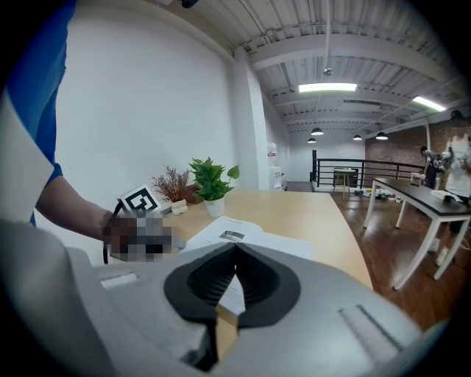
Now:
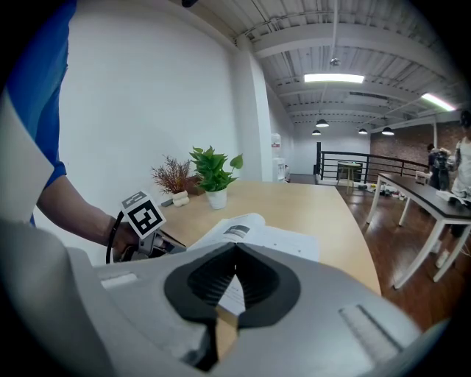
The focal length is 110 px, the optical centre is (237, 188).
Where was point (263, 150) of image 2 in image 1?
[259, 159]
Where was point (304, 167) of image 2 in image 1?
[300, 175]
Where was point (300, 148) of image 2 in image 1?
[296, 156]
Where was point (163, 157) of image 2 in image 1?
[163, 167]
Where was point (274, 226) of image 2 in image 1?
[270, 233]
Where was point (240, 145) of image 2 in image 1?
[237, 155]
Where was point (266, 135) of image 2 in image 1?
[262, 144]
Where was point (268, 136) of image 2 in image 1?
[265, 146]
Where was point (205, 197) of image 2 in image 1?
[203, 206]
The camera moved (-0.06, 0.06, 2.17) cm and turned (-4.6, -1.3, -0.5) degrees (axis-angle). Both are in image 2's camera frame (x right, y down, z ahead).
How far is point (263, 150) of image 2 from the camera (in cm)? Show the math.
Match in image 1: (259, 159)
Lens distortion: small
Without the rotation = (259, 159) rotated by (4.6, 1.3, 0.5) degrees = (262, 149)
Shift in x = 262 - 263 = -1 px, too small to triangulate
Estimated depth ≈ 144.5 cm
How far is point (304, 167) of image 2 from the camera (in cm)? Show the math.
Match in image 1: (300, 175)
Lens distortion: too large to triangulate
Estimated depth ≈ 506.7 cm
